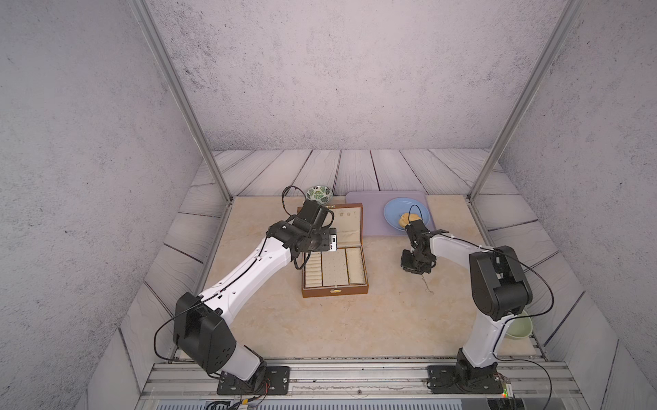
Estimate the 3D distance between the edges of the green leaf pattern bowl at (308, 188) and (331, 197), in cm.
11.7
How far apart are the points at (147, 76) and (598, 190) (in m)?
1.28
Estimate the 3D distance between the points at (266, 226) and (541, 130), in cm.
107.7
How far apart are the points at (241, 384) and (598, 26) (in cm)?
131.0
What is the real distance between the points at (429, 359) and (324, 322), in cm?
34.9
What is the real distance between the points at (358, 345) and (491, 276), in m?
0.48
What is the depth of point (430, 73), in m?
0.86
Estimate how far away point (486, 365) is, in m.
0.63
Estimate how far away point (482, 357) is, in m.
0.61
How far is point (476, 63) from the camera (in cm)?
83.8
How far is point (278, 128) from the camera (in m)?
1.01
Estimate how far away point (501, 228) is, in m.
1.07
